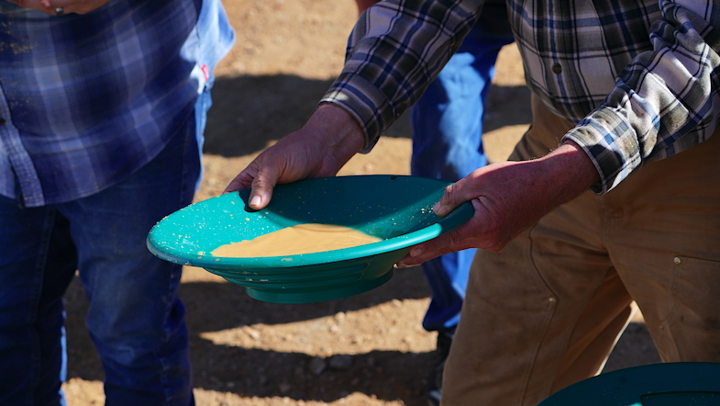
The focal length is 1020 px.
**Question:** The length of the teal plastic pan at (309, 206) is what? (Unit: m) Digits only.
**Answer:** 0.39

**Question:** What distance separates the teal plastic pan at (309, 206) from the shirt cuff at (607, 147)? (Unit: m) Digits only.
**Answer:** 0.39

**Question:** How much distance separates the camera from the teal plastic pan at (309, 206)? (Unit: m) Digits only.
**Answer:** 1.34

